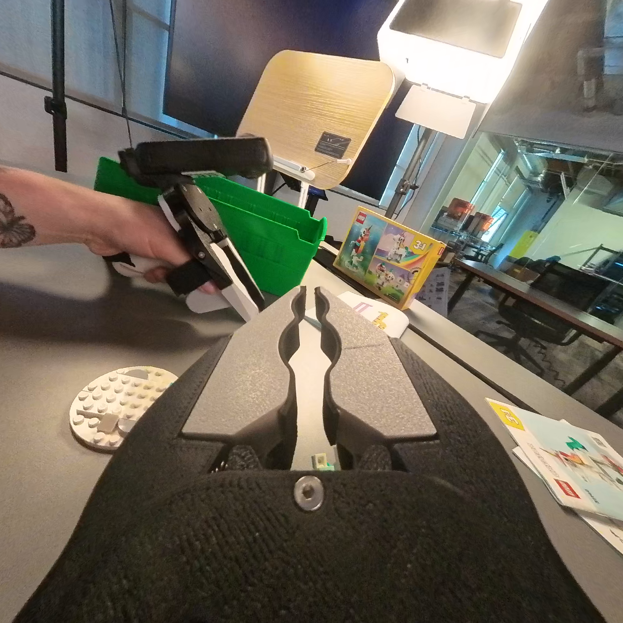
### Given pixel (444, 407) and pixel (538, 442), return the one closer to the camera.
Pixel (444, 407).

### How far back from pixel (544, 429) is pixel (570, 54) along the optical axis?
About 2571 millimetres.

### Where along the depth axis is pixel (413, 201), counting from the camera?
About 4927 millimetres.

### How big is the depth gap between pixel (51, 139) and pixel (109, 375)?
About 1726 millimetres.

